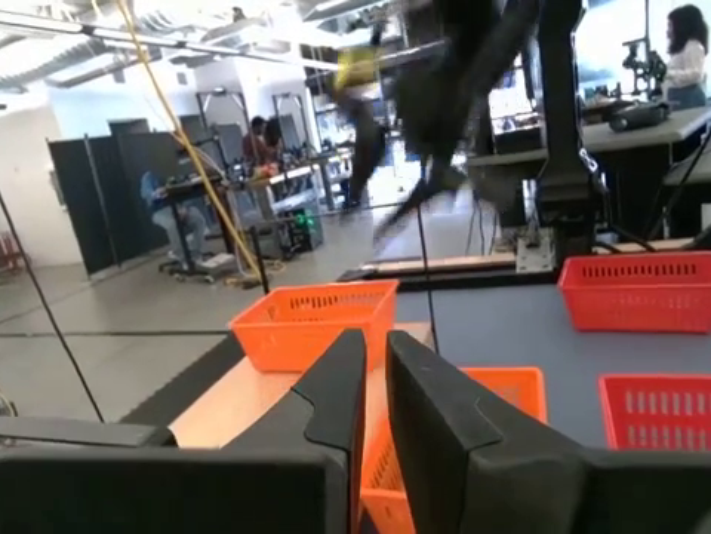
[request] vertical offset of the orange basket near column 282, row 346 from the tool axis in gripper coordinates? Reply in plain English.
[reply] Go 178 mm down.
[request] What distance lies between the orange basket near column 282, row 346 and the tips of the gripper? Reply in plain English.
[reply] Around 378 mm, I'd say.
